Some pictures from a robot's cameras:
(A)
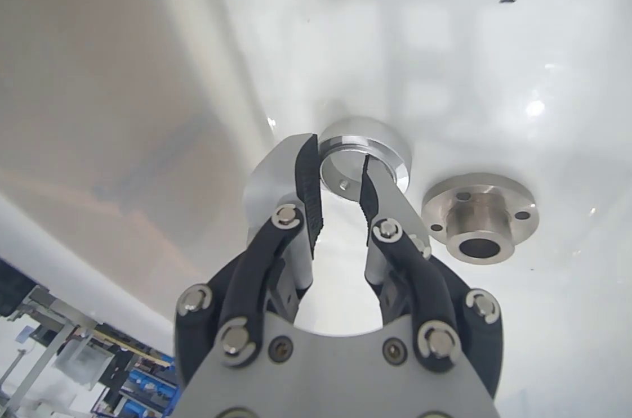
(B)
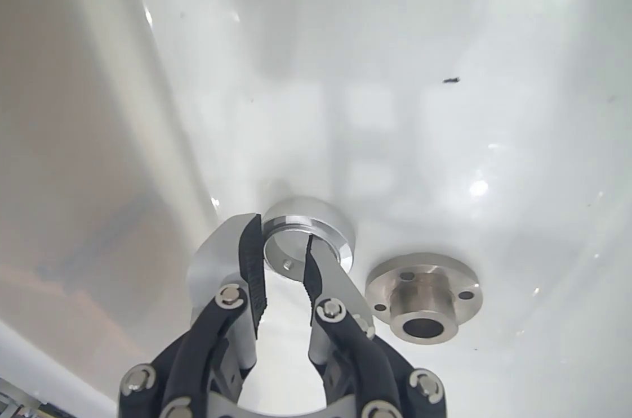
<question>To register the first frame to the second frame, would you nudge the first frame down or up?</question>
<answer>Down</answer>
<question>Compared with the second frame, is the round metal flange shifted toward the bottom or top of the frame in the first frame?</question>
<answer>Top</answer>
